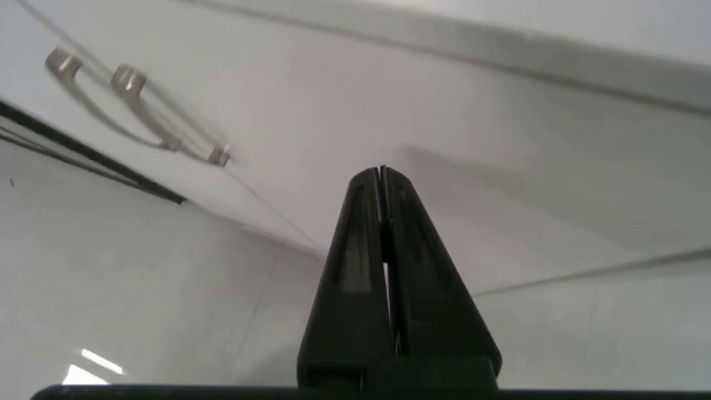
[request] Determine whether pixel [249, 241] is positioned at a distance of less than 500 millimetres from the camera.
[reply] no
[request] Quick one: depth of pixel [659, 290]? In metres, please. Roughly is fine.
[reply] 0.77 metres
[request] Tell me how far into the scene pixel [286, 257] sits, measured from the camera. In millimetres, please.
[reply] 916 millimetres
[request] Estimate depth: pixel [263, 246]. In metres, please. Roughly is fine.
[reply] 0.93 metres
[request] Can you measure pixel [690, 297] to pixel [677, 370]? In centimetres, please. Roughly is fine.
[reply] 15 centimetres
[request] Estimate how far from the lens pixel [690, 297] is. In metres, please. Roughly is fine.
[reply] 0.75 metres
